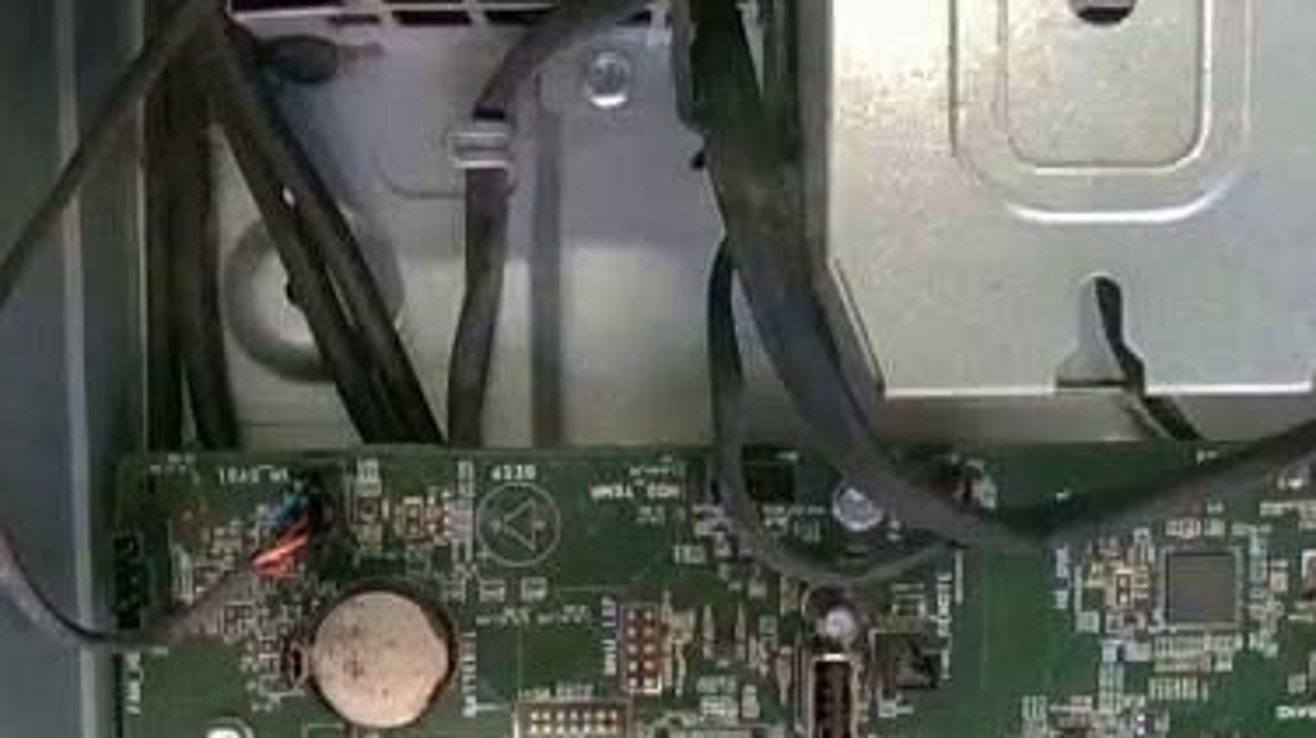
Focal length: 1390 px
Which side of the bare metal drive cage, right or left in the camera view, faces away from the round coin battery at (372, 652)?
right
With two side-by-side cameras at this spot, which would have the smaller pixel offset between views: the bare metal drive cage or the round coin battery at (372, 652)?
the round coin battery
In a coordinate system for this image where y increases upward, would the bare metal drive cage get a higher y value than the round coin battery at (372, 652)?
yes
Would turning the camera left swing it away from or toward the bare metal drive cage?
away from
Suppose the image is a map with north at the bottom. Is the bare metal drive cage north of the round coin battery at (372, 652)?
no
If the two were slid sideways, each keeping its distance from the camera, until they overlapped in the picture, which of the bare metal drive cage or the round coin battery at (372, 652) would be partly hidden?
the round coin battery
